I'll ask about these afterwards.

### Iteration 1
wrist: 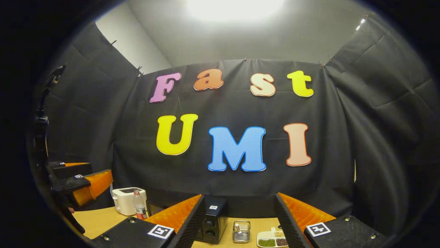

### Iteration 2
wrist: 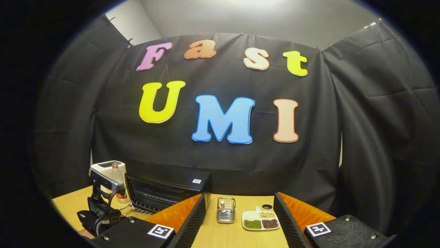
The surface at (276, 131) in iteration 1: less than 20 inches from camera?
no
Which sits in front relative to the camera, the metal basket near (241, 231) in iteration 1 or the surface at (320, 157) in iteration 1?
the metal basket near (241, 231) in iteration 1
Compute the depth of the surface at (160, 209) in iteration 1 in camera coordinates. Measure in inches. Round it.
about 17 inches
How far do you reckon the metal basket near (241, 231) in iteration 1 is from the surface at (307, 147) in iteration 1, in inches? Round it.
about 25 inches
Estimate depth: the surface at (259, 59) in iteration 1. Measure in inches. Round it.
about 42 inches
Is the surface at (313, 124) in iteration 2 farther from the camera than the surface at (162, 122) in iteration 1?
no
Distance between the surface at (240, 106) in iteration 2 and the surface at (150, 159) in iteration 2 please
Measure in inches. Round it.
about 26 inches
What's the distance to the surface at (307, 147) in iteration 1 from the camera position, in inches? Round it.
about 27 inches
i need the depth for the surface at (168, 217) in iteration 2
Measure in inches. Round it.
about 3 inches
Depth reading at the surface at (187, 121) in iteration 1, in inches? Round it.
about 36 inches
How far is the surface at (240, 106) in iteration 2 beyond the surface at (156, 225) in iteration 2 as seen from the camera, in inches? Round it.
about 28 inches
